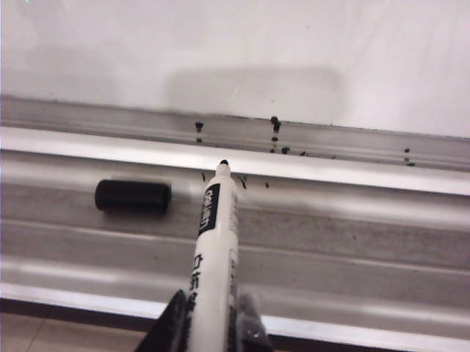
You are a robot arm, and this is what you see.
**Which way, right or left, should the cap at pixel x=133, y=196 be shifted to be centred horizontally in the image?**
right

**Horizontally in the photo, is the path from the marker at pixel x=214, y=249 to the cap at pixel x=133, y=196 to the right or to the left?**
left

**The direction from the marker at pixel x=214, y=249 to the cap at pixel x=133, y=196 in the image: down or up?**
up

**Is the cap at pixel x=133, y=196 more than 3 cm wide? Reply YES or NO.**
NO

